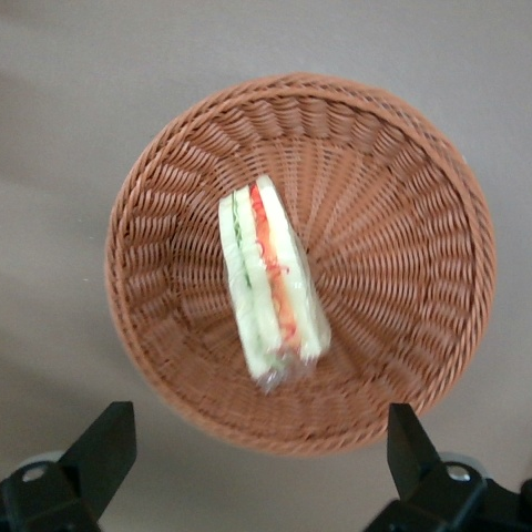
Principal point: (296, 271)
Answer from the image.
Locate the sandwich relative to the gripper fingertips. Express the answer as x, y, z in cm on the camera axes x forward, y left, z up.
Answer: (11.8, 0.7, 4.4)
